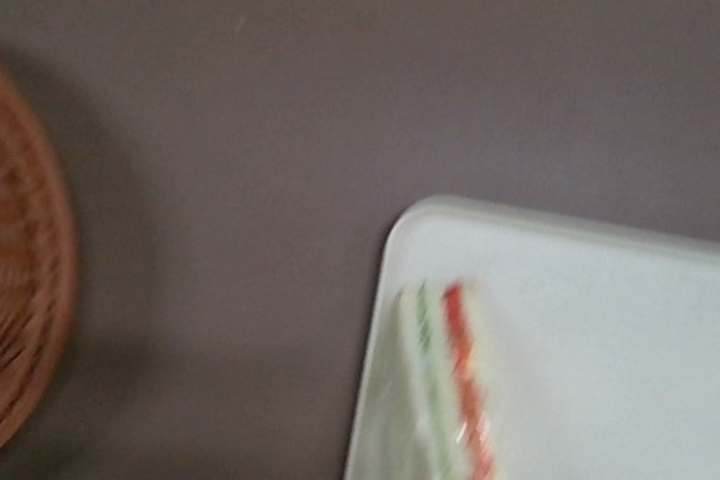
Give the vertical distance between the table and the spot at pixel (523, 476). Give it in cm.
0 centimetres
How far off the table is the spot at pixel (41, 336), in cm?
5 centimetres
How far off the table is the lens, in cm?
44 centimetres
